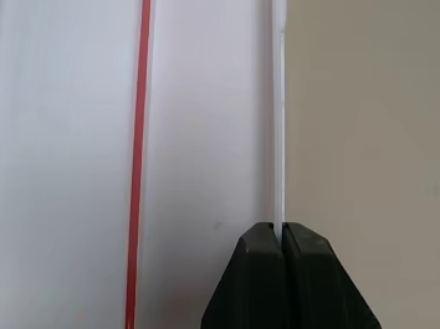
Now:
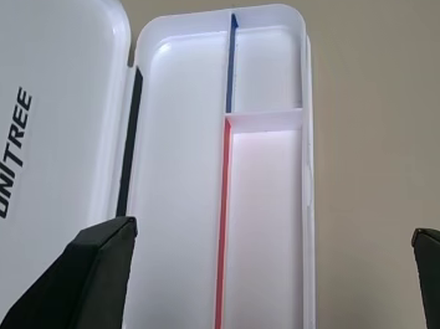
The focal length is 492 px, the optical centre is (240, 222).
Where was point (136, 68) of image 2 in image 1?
out of view
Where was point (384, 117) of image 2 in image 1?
out of view
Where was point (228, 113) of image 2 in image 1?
out of view
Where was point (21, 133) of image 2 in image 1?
out of view
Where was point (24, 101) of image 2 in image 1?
out of view
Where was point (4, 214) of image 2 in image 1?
out of view
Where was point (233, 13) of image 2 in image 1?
out of view
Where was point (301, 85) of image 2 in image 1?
out of view
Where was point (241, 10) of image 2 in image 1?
out of view
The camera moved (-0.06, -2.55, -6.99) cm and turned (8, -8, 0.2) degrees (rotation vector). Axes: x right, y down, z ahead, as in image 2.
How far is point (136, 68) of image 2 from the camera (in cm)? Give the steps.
Match in image 1: out of view, so can't triangulate
Estimated depth ≈ 24.9 cm
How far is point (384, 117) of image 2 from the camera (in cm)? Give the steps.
Match in image 1: out of view, so can't triangulate
Estimated depth ≈ 22.2 cm
